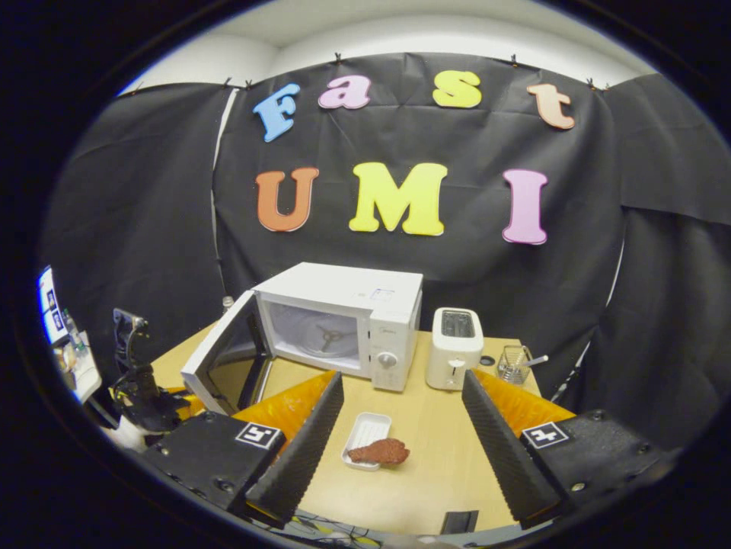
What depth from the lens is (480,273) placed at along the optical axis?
31.94 inches

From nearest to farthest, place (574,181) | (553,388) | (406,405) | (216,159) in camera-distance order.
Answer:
(406,405) < (574,181) < (553,388) < (216,159)

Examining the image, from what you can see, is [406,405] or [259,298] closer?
[406,405]

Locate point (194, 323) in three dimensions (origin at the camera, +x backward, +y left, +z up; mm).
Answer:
(-997, 885, -269)

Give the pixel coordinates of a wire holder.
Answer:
(514,364)

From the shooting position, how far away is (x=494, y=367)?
583 mm

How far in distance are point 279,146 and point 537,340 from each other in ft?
4.879

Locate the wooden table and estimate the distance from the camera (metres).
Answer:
(430,465), 0.311 metres

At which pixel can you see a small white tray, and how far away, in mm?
[365,431], 410 mm

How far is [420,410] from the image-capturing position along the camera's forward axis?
468 millimetres

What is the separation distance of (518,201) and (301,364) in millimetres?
932

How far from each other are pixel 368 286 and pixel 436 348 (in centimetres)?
24.7

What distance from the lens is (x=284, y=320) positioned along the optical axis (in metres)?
0.695

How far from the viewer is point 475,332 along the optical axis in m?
0.544

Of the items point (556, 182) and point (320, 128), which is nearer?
point (556, 182)

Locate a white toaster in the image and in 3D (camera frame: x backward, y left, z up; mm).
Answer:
(454, 347), at (-491, -195, -183)

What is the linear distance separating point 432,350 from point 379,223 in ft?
1.904

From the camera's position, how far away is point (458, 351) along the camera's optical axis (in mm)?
486

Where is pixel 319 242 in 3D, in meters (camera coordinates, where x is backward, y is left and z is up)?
(-0.996, 0.194, 0.152)

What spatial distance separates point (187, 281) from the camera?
957 mm

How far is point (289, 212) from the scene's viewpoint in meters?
0.997

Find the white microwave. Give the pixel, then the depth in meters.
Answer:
[346,309], 0.514 meters
